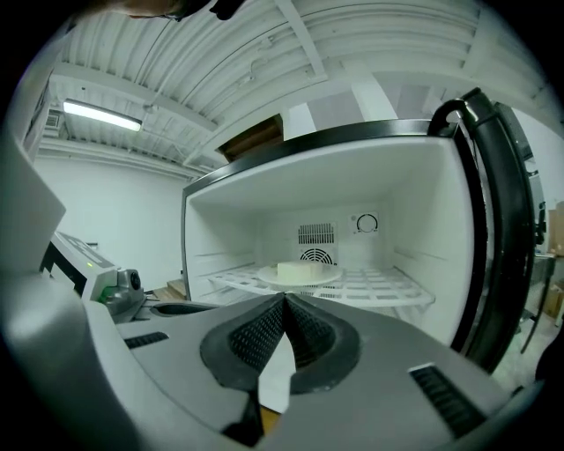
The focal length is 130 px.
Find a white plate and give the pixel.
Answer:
[325,276]

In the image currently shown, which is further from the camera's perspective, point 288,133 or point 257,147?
point 257,147

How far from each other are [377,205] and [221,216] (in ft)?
1.237

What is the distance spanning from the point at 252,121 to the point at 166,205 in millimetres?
2988

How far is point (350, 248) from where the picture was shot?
30.3cm

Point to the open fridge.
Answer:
(423, 176)

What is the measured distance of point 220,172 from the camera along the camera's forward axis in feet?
0.632

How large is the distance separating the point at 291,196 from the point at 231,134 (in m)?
2.674

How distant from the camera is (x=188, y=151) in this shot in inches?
100.05

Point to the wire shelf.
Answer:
(379,287)

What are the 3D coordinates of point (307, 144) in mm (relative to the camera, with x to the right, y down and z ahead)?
(27, -95, 134)

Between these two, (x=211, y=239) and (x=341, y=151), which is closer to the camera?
(x=341, y=151)

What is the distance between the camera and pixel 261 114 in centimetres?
170.4

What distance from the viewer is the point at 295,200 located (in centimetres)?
27.6

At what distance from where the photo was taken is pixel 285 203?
0.293m

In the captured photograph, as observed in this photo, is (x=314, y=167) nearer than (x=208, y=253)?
Yes

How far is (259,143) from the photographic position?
247.1 cm

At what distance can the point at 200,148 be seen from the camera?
2.300 metres

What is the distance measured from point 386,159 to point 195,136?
11.193 ft

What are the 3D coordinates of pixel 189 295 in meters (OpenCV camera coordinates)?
(-0.199, 0.143, 0.229)
